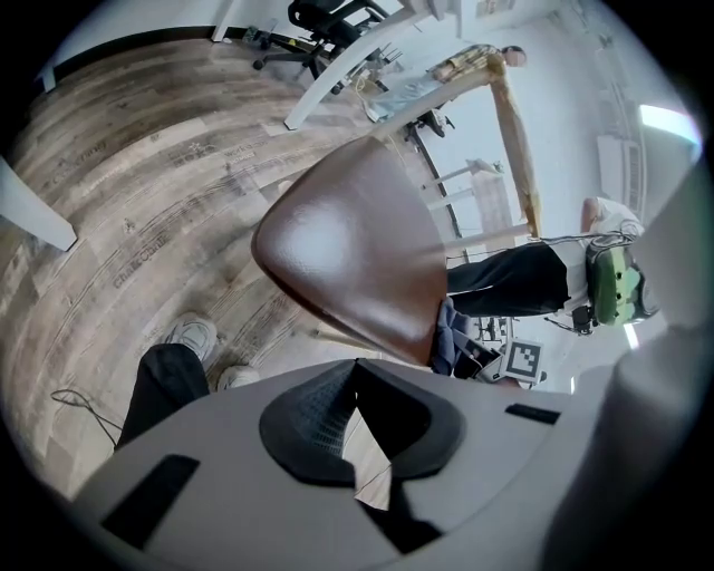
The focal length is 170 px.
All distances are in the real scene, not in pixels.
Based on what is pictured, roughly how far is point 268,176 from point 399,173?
19.31 inches

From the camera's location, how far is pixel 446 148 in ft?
6.63

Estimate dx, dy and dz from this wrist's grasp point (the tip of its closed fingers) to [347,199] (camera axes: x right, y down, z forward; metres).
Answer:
(-0.016, -0.147, 0.070)

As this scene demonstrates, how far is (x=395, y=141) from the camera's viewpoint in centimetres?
149.3

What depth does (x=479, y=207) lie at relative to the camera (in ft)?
3.26

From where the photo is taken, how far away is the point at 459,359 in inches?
11.71

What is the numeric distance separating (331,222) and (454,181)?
3.21m

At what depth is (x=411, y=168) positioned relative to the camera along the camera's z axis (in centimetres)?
164.9

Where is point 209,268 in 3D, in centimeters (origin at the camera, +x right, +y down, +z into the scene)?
(-39.6, -3.6, 37.7)

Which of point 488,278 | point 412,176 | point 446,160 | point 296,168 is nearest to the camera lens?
point 296,168

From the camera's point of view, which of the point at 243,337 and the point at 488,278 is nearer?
the point at 243,337

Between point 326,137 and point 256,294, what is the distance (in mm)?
892

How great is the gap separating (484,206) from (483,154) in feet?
6.20

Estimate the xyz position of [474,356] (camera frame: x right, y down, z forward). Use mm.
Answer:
(221, 138, 256)

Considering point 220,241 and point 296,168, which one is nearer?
point 220,241

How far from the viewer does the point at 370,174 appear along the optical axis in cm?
22.2

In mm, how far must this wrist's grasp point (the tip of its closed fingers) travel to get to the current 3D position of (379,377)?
28

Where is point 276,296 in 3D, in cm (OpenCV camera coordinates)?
(-24.9, 4.7, 50.8)

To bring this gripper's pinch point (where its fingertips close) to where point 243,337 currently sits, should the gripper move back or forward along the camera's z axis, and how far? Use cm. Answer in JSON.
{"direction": "forward", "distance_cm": 31.3}

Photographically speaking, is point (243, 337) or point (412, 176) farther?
point (412, 176)

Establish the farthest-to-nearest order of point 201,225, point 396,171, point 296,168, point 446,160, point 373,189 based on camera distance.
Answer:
point 446,160
point 296,168
point 201,225
point 396,171
point 373,189

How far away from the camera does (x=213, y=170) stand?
0.38 meters

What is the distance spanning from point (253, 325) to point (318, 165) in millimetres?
462

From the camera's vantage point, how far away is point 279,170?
553mm

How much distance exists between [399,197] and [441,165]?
2.95 m

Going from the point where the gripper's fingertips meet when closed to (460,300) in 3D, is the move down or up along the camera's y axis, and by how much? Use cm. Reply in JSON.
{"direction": "down", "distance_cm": 5.5}

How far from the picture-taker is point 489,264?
0.73 meters
